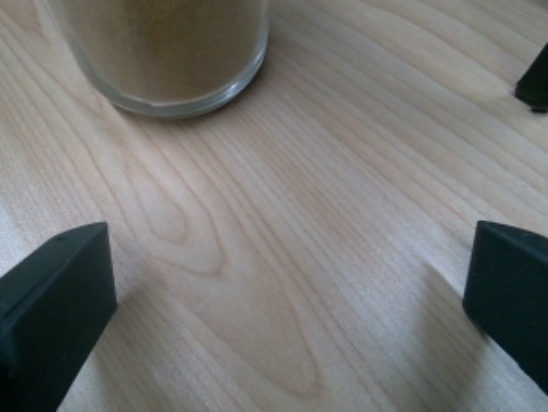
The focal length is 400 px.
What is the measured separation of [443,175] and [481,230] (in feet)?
0.192

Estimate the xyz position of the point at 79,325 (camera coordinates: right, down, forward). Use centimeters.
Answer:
(-3.7, 2.2, 7.2)

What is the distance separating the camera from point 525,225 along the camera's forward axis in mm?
139

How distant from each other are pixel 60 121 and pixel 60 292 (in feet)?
0.355

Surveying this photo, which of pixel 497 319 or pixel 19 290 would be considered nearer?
pixel 19 290

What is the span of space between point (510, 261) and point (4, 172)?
158mm

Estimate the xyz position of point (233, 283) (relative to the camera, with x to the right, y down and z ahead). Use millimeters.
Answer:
(-13, 24, 123)

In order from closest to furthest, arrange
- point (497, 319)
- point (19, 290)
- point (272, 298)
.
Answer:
point (19, 290) → point (497, 319) → point (272, 298)

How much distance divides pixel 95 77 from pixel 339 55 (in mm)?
101

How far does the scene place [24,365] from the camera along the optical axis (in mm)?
55

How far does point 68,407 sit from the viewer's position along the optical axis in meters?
0.103

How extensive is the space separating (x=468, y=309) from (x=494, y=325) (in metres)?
0.026

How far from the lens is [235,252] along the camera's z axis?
128 mm

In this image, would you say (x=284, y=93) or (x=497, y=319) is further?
(x=284, y=93)

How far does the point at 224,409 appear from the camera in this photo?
0.346 feet

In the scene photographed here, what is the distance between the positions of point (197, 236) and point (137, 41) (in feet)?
0.206

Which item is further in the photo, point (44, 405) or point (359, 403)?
point (359, 403)

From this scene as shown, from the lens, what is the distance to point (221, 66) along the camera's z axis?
0.449ft

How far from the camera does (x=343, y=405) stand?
108mm

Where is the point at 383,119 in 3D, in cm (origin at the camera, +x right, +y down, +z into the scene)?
(4.3, -3.4, 15.9)

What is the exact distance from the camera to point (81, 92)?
15.8 centimetres

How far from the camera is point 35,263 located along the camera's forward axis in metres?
0.068

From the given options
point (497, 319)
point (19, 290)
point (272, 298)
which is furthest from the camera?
point (272, 298)
